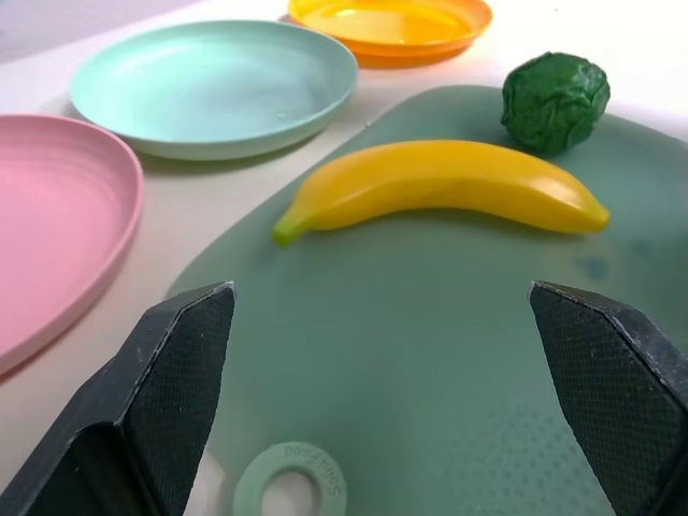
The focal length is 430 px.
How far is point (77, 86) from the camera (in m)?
0.282
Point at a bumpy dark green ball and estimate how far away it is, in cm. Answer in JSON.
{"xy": [555, 96], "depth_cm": 23.0}
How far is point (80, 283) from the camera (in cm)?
18.8
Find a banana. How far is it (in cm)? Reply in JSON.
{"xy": [383, 180], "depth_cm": 20.2}
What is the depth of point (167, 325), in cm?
7.2
